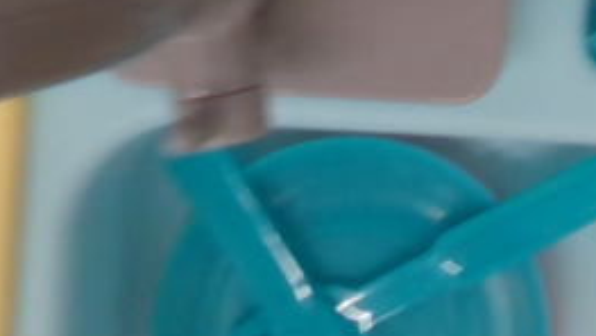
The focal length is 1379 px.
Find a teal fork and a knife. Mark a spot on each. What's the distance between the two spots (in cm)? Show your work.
Teal fork: at (499, 235), depth ≈ 33.9 cm
Knife: at (282, 314), depth ≈ 34.2 cm
Gap across the image ≈ 5.7 cm
Depth gap = 34.2 − 33.9 = 0.3 cm
Distance = √(gap across the image² + depth gap²) = √(5.7² + 0.3²) = 5.7 cm
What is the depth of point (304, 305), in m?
0.341
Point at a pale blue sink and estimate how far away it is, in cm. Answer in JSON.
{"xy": [103, 294], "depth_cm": 32.6}
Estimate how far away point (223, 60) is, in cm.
24.1
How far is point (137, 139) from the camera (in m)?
0.310
